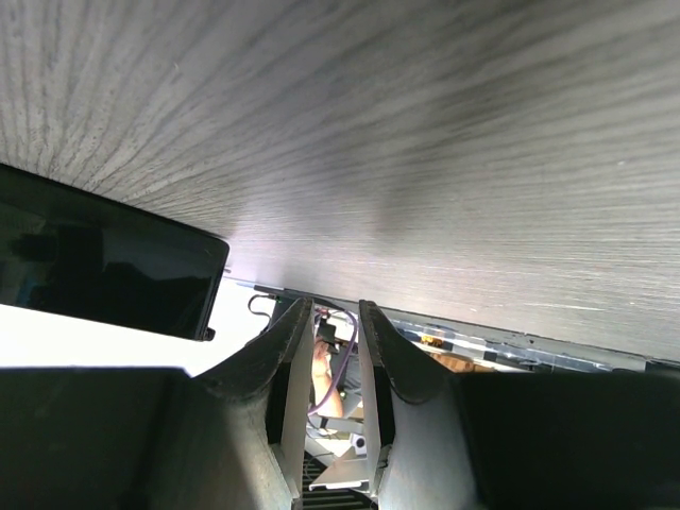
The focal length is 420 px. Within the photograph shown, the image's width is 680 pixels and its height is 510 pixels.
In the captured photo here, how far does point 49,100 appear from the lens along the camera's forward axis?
0.076 metres

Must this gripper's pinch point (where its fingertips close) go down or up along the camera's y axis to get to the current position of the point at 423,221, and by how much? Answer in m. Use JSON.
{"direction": "up", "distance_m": 0.025}

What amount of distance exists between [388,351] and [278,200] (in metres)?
0.047

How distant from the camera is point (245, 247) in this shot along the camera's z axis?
8.78 inches

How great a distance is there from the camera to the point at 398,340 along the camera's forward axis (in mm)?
102

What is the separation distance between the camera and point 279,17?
39 millimetres

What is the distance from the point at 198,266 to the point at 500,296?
0.443 ft

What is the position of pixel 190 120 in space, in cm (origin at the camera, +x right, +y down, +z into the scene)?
(-2.5, -2.2, 6.9)

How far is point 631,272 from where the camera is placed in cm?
9.2

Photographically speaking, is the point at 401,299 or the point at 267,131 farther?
the point at 401,299

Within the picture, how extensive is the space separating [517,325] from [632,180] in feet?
0.780

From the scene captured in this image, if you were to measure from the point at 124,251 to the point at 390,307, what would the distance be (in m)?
0.269

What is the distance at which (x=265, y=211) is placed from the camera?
12.6 centimetres

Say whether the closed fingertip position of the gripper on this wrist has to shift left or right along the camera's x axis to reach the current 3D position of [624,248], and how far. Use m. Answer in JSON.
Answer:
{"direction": "right", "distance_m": 0.056}

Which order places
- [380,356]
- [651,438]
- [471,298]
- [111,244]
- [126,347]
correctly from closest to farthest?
[651,438] → [380,356] → [111,244] → [471,298] → [126,347]

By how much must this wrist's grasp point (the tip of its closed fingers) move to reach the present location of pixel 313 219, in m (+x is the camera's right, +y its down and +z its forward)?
(-0.005, -0.028, -0.030)

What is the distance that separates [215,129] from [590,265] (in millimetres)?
85

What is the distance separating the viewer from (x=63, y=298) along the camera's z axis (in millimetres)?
170

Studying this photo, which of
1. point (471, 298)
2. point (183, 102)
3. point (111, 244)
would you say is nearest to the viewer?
point (183, 102)

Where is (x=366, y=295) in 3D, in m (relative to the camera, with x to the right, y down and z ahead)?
(0.020, 0.034, 0.346)

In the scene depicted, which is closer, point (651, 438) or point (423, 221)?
point (651, 438)

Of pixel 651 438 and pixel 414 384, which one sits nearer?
pixel 651 438

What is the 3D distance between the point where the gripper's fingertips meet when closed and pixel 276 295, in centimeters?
59.0

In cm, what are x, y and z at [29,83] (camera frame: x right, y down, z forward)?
(-5.4, -3.0, 7.1)

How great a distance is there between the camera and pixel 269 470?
0.067m

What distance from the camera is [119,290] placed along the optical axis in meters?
0.179

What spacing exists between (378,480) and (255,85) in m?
0.070
